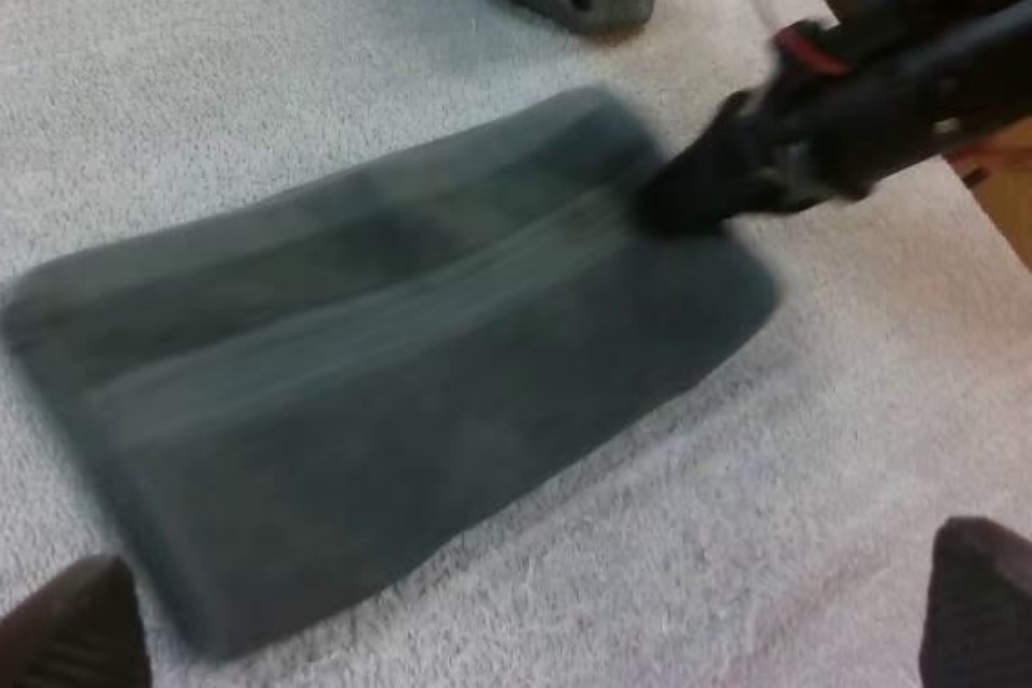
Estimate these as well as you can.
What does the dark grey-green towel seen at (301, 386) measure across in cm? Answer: 13.4
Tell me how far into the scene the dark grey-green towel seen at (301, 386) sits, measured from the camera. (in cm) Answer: 36.4
